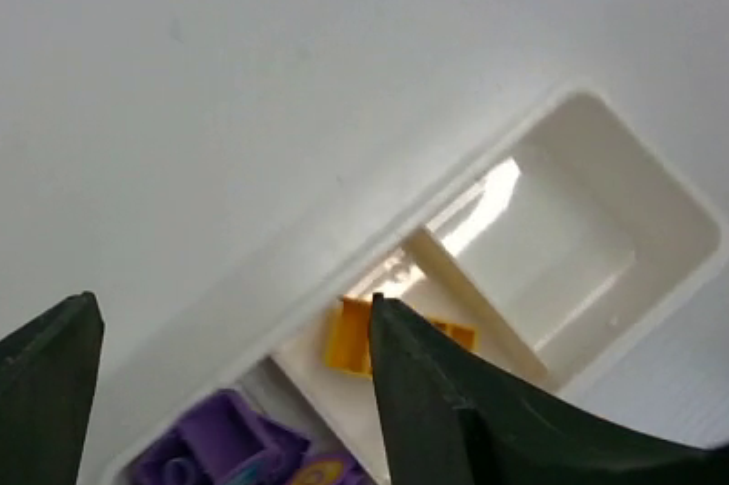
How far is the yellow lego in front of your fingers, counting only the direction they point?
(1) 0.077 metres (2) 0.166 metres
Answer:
(1) 0.077 metres
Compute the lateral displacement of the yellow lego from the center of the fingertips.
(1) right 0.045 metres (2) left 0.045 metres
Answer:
(1) right 0.045 metres
